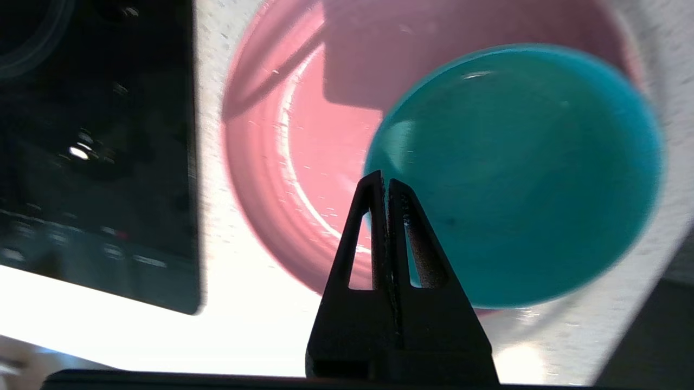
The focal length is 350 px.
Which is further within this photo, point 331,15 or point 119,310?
point 119,310

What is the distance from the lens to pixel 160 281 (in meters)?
0.265

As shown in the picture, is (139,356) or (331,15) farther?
(139,356)

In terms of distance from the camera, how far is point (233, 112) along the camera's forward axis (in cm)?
17.6

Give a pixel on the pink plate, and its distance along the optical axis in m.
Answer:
(303, 141), 0.191 m

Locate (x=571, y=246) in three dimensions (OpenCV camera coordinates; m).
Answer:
(0.096, 0.020, 0.154)

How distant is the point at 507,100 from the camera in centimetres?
15.2

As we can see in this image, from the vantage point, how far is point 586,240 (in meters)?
0.150

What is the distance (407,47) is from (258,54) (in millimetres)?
71

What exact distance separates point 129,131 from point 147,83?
3.4 cm

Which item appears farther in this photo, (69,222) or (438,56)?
(69,222)

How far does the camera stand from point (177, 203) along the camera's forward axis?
233 mm

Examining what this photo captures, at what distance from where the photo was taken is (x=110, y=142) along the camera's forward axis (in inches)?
8.70

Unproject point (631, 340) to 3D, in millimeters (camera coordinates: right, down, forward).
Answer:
(174, 87, 220)

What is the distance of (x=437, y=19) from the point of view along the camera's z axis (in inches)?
6.44

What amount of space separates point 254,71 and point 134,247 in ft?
0.550

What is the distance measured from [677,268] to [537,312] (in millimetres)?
76

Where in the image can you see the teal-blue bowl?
(515,173)

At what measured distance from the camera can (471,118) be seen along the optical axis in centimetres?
15.8
